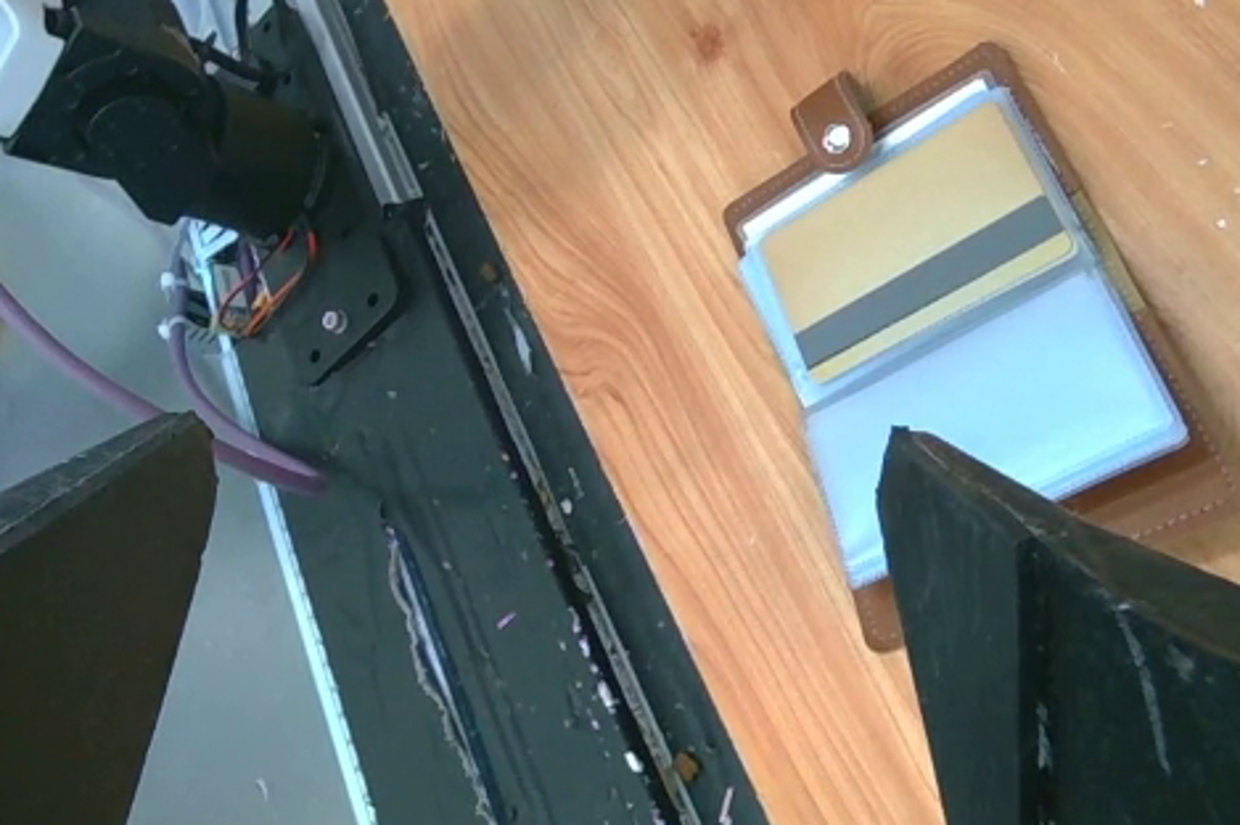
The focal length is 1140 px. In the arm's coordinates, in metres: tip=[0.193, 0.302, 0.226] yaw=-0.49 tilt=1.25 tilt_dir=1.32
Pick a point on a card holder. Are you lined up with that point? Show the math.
Card holder: at (1169, 493)
Going straight down, the gripper lands at: (1015, 551)
Offset right in the image ≈ 0.044 m
Offset up in the image ≈ 0.010 m
Image right, in the arm's axes = (cos(yaw), sin(yaw)) = (cos(-0.49), sin(-0.49)) = (0.882, -0.471)
Image up, in the arm's axes = (-sin(yaw), cos(yaw)) = (0.471, 0.882)
Move = offset right * image right + offset up * image up = 0.044 * (0.882, -0.471) + 0.010 * (0.471, 0.882) = (0.044, -0.012) m
New position = tip + move = (0.193, 0.302) + (0.044, -0.012) = (0.237, 0.290) m
Length of the move = sqrt(0.044^2 + (-0.012)^2) = 0.046 m
Lined up (within 0.02 m)? 0.046 >= 0.02, so no
